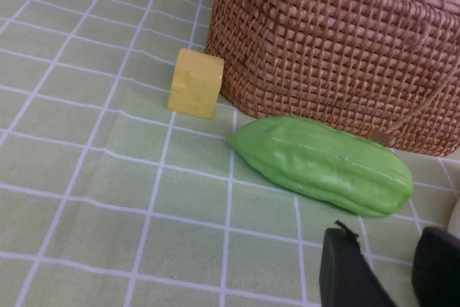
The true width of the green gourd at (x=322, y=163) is 5 centimetres.
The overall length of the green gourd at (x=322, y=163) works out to 12 centimetres.
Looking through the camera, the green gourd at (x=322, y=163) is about 24 centimetres away.
